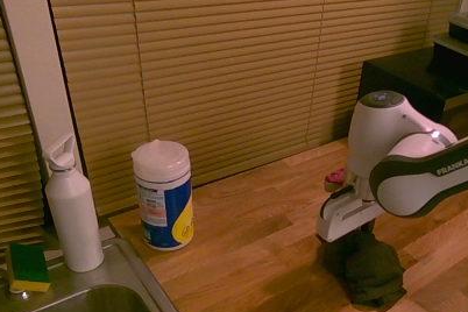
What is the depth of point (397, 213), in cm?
66.6
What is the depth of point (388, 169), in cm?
64.9
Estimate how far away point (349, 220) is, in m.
0.825
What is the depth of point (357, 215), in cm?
83.3
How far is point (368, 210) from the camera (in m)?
0.845
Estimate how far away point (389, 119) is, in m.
0.706
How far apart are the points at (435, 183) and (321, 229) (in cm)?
25.9
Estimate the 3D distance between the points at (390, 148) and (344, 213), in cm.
14.2
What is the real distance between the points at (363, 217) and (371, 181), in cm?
17.9
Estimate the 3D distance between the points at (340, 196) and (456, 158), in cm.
24.2
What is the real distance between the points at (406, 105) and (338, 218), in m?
0.220
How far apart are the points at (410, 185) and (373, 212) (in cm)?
23.2
